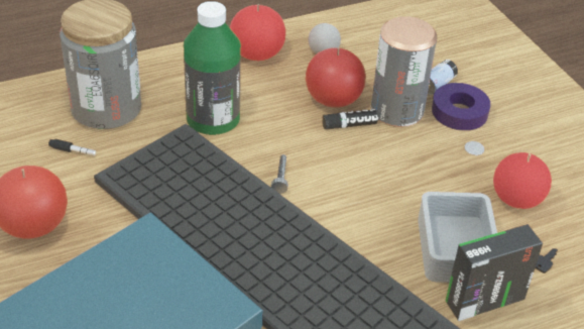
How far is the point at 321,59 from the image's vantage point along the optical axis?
112.9 cm

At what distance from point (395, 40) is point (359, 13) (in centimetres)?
26.4

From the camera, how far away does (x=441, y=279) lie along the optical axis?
3.161 feet

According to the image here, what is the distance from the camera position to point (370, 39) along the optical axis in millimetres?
1272

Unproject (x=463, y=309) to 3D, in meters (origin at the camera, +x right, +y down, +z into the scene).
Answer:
(0.167, 0.141, 0.919)

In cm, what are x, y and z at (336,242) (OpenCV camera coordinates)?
(4.6, 8.1, 97.8)

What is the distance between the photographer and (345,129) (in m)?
1.13

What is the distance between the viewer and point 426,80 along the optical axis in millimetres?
1102

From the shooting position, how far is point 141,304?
0.86 m

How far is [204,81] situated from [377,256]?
0.28m

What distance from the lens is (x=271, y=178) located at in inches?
42.05

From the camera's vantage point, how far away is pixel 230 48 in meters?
1.05

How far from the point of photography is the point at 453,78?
1.21 m

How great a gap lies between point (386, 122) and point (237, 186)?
21.4 centimetres

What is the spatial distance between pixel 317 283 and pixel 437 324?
0.12 meters

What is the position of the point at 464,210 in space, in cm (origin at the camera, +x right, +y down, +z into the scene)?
(18.8, 5.0, 102.6)
